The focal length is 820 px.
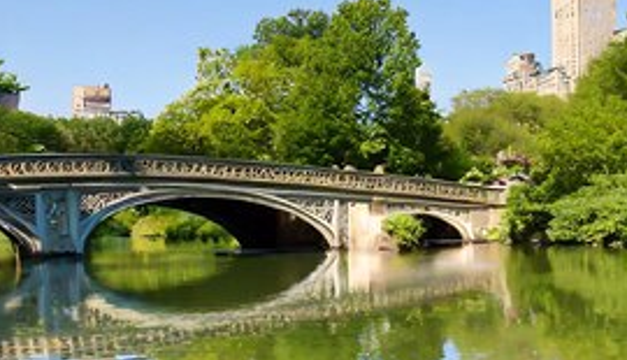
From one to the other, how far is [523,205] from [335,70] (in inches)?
434

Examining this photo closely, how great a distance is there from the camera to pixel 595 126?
33.1 m

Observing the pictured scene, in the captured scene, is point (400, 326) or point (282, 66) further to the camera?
point (282, 66)

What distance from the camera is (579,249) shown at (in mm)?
27415

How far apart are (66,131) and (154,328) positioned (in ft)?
185

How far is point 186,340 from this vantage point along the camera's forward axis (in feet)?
31.6

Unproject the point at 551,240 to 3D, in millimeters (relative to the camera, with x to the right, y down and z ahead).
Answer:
(9470, 2390, 31645)

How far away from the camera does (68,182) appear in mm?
26190

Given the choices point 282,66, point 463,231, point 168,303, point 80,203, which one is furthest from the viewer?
point 282,66

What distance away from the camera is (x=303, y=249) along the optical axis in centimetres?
3491

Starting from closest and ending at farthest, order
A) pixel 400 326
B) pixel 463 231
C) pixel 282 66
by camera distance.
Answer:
pixel 400 326 → pixel 463 231 → pixel 282 66

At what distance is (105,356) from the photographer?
8.75m

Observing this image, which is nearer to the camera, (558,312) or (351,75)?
(558,312)

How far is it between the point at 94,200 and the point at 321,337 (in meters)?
18.7

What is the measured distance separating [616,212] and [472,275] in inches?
504

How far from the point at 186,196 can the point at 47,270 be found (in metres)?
6.73

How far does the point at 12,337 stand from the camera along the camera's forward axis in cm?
1030

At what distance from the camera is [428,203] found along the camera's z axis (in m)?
34.0

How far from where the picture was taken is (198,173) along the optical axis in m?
28.6

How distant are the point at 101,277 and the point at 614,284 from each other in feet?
40.8

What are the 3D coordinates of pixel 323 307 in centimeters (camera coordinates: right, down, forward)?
(17, 197, 1253)

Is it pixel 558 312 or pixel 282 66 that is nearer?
pixel 558 312

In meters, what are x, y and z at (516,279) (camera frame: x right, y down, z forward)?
(4.11, 2.02, 16.12)
